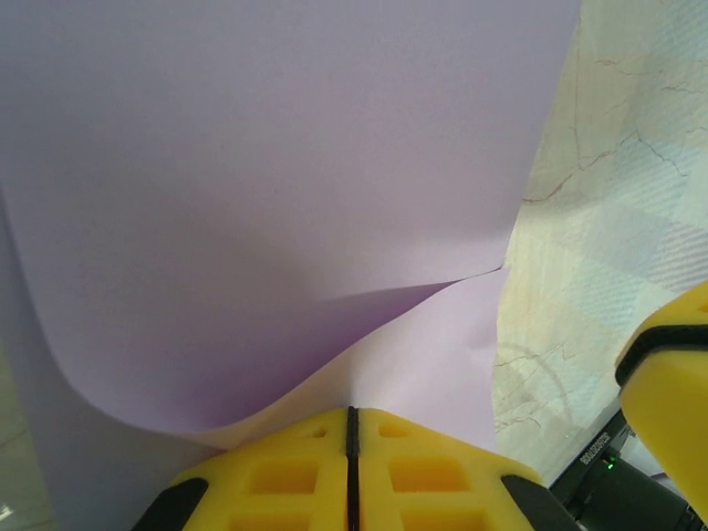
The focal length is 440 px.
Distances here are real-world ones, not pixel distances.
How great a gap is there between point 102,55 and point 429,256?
2.57 inches

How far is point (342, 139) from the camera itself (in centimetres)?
6.3

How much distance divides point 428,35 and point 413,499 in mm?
67

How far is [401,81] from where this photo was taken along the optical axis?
0.215 ft

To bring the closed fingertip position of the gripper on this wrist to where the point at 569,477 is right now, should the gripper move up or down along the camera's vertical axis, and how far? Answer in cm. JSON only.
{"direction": "down", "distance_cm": 12.5}

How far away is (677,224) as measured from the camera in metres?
0.231

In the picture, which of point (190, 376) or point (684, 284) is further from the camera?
point (684, 284)

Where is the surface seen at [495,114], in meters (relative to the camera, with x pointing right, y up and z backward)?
(0.029, 0.030, -0.084)

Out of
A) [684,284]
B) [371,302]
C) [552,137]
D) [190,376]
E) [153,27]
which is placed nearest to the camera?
[153,27]

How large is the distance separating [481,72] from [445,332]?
0.193 ft

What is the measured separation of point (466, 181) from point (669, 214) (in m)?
0.182

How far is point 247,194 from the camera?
56 mm

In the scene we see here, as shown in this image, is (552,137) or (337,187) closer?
(337,187)

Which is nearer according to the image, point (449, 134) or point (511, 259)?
point (449, 134)

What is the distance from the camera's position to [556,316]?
0.525 feet

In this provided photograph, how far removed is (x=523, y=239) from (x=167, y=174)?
9.4 centimetres

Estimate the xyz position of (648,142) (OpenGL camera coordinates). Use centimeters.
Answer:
(10.4, 4.3, -14.9)

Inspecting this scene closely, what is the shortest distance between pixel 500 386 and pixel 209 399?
115 mm

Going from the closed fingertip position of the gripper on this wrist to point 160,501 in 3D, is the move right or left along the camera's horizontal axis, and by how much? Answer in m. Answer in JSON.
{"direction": "left", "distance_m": 0.026}

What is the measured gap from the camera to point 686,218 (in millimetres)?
241

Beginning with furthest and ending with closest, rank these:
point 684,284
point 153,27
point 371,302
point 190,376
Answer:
1. point 684,284
2. point 371,302
3. point 190,376
4. point 153,27

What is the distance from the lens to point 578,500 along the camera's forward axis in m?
0.332

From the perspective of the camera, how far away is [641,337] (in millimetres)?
80

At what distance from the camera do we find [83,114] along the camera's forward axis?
4.1 cm

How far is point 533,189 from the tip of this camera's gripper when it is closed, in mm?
72

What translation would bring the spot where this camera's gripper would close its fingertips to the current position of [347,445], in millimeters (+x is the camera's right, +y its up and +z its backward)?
(-1, 5, 19)

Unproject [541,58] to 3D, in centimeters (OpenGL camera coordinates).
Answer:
(3.9, 4.2, -8.7)
